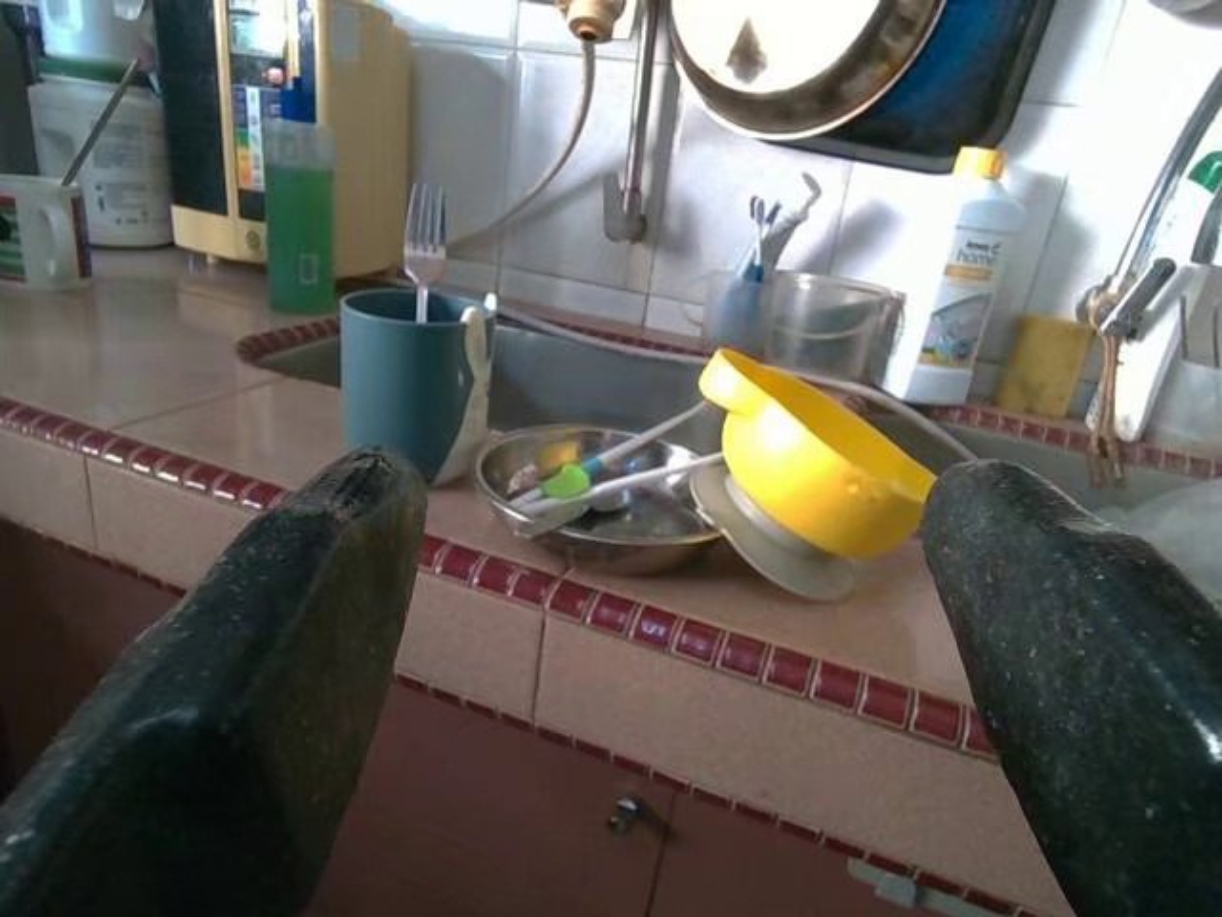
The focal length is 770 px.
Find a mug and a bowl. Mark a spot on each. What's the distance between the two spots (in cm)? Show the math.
Mug: at (44, 239), depth ≈ 67.6 cm
Bowl: at (638, 524), depth ≈ 39.8 cm
Gap across the image ≈ 55.8 cm
Depth gap = 67.6 − 39.8 = 27.8 cm
Total distance = √(gap across the image² + depth gap²) = √(55.8² + 27.8²) = 62.3 cm
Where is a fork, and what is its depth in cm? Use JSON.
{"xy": [426, 209], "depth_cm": 45.2}
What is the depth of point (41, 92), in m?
0.838
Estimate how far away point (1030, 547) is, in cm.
7.6
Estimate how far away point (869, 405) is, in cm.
70.9
